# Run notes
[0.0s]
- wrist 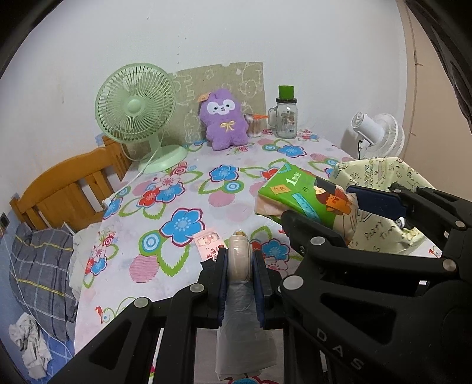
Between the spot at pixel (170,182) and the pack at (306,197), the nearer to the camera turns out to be the pack at (306,197).
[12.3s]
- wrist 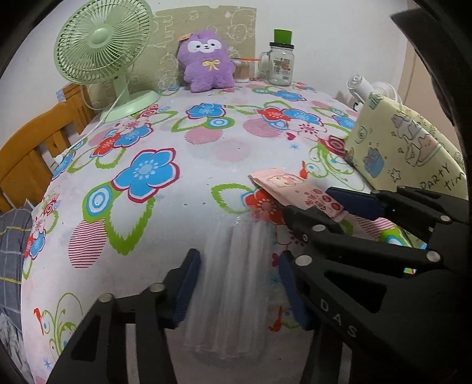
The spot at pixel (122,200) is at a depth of 6.4 inches.
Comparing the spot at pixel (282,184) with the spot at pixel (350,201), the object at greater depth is the spot at pixel (282,184).
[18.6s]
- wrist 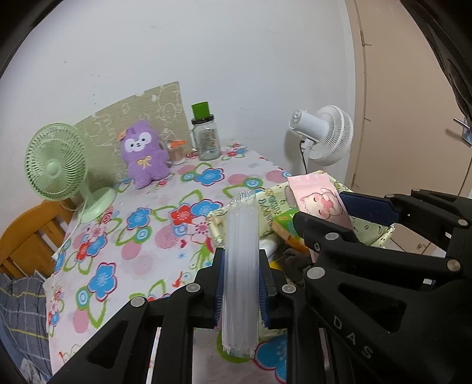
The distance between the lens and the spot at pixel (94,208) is 17.2 inches.
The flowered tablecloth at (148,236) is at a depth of 13.7 inches.
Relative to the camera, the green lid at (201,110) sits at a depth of 19.0 inches.
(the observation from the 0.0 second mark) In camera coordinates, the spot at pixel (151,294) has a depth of 8.5 inches.
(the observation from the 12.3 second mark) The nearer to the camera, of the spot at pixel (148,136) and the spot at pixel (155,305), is the spot at pixel (155,305).
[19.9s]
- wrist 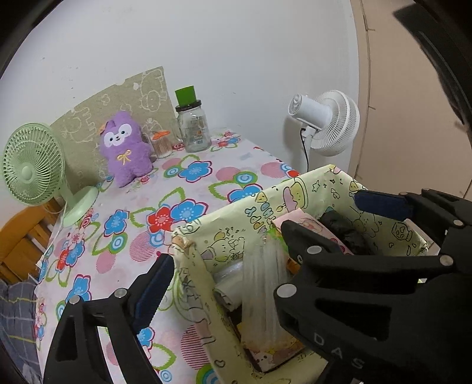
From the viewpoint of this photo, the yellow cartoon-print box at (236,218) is 6.7 inches away.
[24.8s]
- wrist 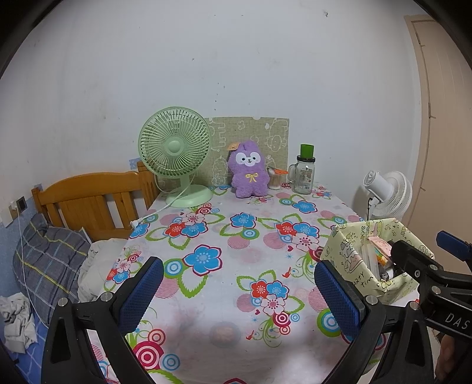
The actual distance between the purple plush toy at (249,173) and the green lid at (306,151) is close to 9.0 inches.
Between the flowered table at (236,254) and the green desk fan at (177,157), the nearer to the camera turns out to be the flowered table.
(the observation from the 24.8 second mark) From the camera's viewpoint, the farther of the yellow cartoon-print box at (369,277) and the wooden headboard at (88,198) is the wooden headboard.
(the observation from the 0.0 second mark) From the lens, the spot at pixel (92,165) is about 21.1 inches away.
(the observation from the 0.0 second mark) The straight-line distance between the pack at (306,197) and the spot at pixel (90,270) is 14.7 inches.
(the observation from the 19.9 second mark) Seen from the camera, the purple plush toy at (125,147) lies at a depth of 15.9 inches.
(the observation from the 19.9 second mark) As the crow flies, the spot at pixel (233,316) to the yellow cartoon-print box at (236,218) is 3.9 inches.
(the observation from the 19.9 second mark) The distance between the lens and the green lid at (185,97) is 15.6 inches.
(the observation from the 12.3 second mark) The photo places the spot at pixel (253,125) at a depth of 10.0 inches.
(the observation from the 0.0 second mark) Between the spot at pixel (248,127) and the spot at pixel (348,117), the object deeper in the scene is the spot at pixel (348,117).
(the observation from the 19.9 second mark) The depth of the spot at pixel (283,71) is 22.8 inches.
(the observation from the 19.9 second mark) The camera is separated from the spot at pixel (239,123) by 25.7 inches.
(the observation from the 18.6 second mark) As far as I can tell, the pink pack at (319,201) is 5.2 inches from the camera.
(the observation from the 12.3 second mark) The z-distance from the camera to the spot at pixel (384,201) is 3.9 inches.
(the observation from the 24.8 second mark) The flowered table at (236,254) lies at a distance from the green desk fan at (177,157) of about 12.2 inches.
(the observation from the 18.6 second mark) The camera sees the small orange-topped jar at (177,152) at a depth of 22.3 inches.
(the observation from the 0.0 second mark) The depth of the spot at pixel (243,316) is 3.4 inches.
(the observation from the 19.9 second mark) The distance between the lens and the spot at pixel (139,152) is 16.8 inches.
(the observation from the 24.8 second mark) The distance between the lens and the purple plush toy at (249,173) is 24.9 inches.
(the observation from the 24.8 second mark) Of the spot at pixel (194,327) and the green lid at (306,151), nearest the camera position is the spot at pixel (194,327).
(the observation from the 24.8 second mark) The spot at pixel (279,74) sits 23.0 inches from the camera.
